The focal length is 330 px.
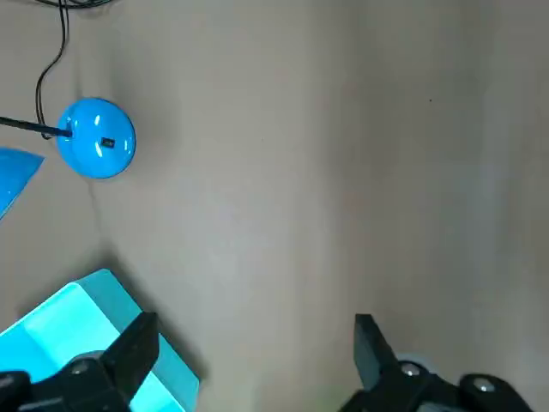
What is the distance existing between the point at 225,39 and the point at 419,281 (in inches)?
22.12

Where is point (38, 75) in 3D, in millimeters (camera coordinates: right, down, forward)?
(-424, -240, 588)

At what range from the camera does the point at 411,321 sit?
0.64m

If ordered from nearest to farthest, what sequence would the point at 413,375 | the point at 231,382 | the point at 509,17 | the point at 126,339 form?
the point at 413,375, the point at 126,339, the point at 509,17, the point at 231,382

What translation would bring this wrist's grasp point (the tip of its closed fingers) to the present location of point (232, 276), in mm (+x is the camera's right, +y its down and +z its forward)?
(-76, 76, 482)

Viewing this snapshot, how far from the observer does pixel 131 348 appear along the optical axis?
0.379ft

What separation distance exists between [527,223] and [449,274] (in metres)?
0.16

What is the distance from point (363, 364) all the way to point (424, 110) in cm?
55.9

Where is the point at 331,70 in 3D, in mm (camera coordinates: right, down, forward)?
(96, -241, 572)

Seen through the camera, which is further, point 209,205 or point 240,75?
point 209,205

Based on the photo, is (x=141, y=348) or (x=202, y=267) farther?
(x=202, y=267)

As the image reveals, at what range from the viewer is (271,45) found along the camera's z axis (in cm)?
56.8

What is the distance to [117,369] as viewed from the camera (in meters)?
0.11

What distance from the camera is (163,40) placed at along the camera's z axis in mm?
572

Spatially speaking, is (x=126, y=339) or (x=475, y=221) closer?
(x=126, y=339)

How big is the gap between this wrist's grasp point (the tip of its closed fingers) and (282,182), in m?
0.46

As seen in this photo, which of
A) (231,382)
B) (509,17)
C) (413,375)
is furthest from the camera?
(231,382)

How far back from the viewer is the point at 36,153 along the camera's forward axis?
2.009 feet

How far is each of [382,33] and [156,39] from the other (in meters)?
0.39

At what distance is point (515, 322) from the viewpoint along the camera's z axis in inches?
25.05

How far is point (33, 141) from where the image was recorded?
1.996 ft

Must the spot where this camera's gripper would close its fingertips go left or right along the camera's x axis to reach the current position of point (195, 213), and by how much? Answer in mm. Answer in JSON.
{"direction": "left", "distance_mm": 142}

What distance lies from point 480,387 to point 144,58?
2.125 ft

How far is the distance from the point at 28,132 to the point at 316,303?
24.52 inches

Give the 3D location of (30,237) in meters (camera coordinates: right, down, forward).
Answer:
(-0.475, 0.051, 0.637)

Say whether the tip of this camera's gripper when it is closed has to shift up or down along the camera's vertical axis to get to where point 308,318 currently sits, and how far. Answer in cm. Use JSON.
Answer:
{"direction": "down", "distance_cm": 15.8}

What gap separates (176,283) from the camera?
644 mm
